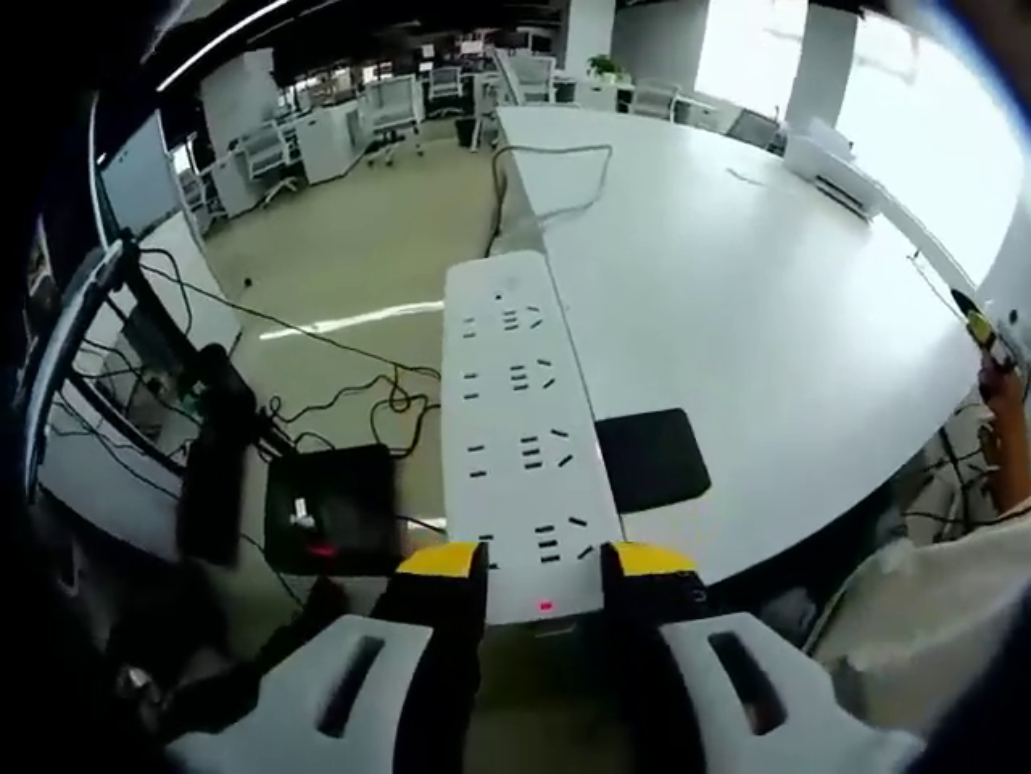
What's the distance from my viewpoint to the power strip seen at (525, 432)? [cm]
approximately 15.6 cm
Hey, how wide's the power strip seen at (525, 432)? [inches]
approximately 2.9 in
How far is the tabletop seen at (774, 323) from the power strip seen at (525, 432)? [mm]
approximately 232 mm
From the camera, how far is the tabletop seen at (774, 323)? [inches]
approximately 9.2 in
